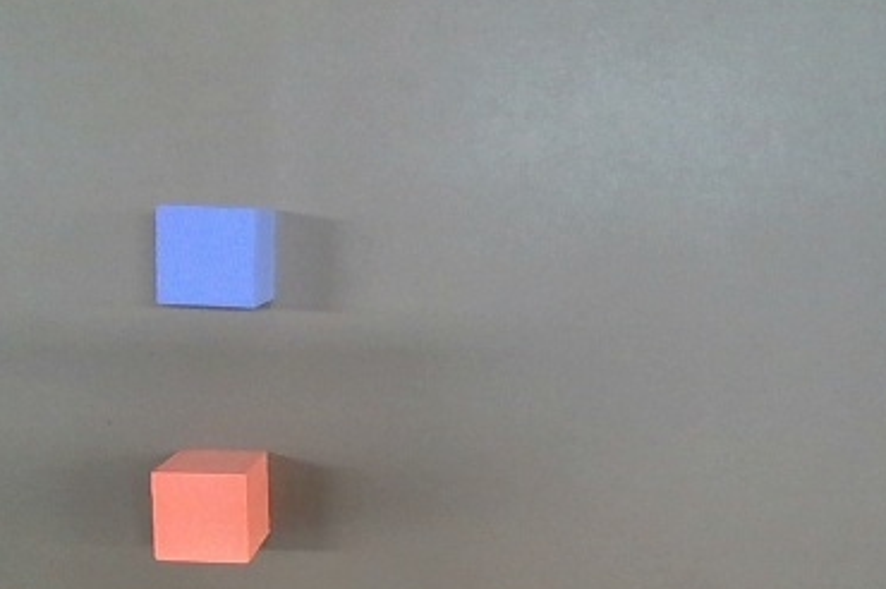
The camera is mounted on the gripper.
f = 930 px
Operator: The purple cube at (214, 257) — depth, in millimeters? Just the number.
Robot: 559
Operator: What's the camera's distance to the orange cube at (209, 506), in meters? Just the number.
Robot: 0.595
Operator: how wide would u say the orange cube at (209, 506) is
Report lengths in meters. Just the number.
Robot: 0.078
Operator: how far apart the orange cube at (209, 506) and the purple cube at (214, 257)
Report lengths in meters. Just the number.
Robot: 0.159
